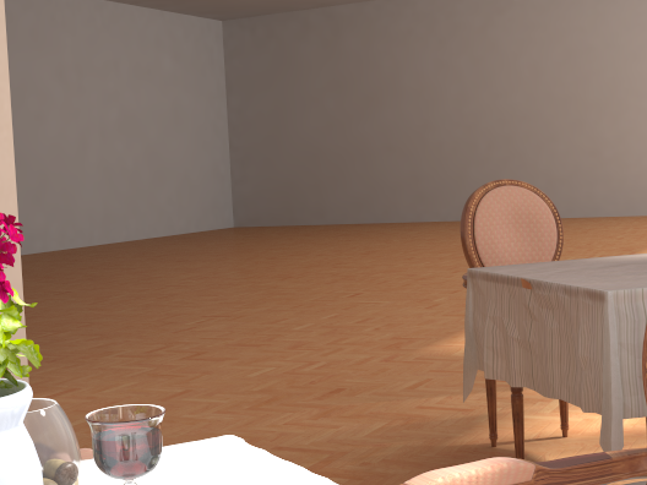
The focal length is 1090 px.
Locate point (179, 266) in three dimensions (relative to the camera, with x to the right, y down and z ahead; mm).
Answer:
(-1644, 271, 12388)

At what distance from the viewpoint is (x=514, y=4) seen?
18.2 meters

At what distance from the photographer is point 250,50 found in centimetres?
2065

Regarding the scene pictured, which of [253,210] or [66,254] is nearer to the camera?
[66,254]

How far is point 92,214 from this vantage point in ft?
57.1

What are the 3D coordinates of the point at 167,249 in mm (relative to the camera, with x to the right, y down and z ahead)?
(-2241, 95, 15558)

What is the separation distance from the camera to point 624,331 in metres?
2.57

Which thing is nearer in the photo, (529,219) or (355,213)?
(529,219)

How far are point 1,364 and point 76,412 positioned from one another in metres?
4.17

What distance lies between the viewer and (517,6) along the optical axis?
18.2 m

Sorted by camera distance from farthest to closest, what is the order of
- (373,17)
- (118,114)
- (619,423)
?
(373,17) > (118,114) > (619,423)

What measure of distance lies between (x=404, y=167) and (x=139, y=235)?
4839 mm

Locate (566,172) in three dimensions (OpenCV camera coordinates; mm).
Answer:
(4031, -1171, 18049)

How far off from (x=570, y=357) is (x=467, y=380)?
0.59m

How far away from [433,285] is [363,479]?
5554mm

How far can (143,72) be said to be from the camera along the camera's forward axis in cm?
1866

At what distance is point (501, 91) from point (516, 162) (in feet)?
4.05

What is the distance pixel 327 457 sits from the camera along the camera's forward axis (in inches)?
150

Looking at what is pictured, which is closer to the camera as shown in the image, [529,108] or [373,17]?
[529,108]

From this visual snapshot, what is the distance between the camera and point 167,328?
7.27 m

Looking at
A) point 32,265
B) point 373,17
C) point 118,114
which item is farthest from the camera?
point 373,17

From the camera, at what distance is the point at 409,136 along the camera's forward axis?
1929 centimetres

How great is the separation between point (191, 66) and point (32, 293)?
1047 cm
